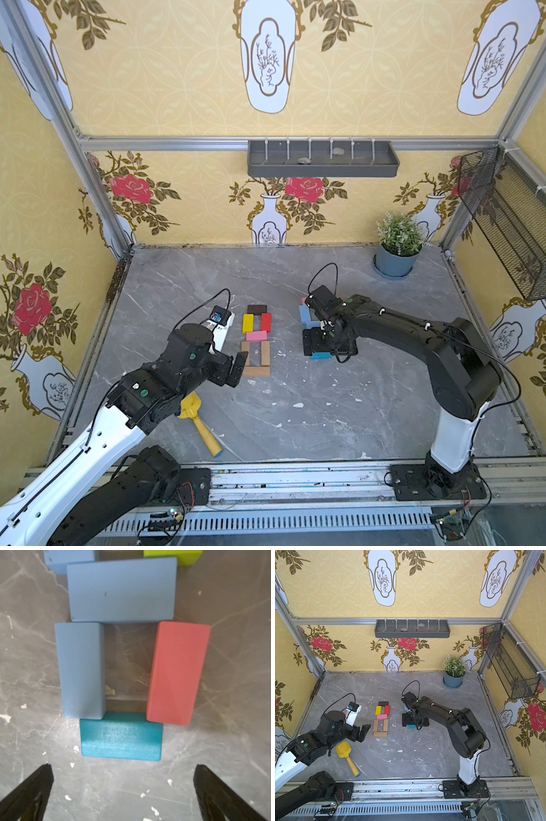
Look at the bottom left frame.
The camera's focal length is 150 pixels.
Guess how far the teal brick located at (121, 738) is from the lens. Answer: 11.0cm.
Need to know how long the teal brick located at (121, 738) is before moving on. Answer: 5.9cm.
